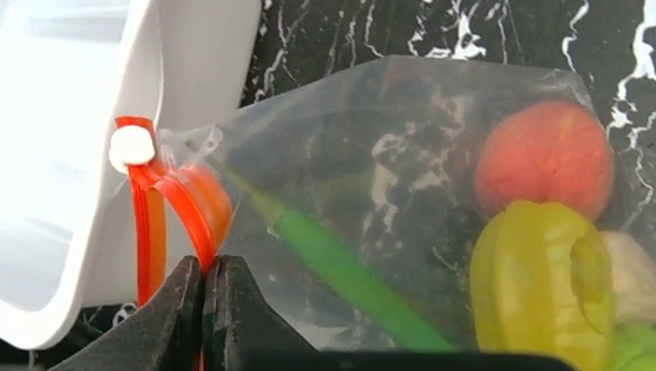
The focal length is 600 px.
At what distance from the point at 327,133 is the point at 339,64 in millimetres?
68

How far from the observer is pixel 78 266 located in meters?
0.325

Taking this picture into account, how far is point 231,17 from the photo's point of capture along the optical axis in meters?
0.434

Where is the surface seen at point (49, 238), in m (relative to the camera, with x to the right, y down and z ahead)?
(-0.268, 0.051, 0.545)

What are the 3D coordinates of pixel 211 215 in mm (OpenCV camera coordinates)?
(-28, 7, 142)

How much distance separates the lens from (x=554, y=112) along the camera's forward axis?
362 mm

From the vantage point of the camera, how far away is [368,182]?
0.389m

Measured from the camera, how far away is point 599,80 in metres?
0.360

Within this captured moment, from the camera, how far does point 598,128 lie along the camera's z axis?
1.156 ft

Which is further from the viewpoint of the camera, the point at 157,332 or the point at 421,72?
the point at 421,72

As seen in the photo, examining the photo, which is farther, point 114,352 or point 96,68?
point 96,68

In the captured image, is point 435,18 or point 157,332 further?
point 435,18

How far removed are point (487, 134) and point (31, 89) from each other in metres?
0.472

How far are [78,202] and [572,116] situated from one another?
417 mm

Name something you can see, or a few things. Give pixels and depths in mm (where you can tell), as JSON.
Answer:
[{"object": "zipper", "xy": [144, 208]}, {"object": "bag", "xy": [402, 137], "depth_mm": 396}]

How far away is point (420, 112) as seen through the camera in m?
0.397

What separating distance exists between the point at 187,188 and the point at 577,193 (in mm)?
256

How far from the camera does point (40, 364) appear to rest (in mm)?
491
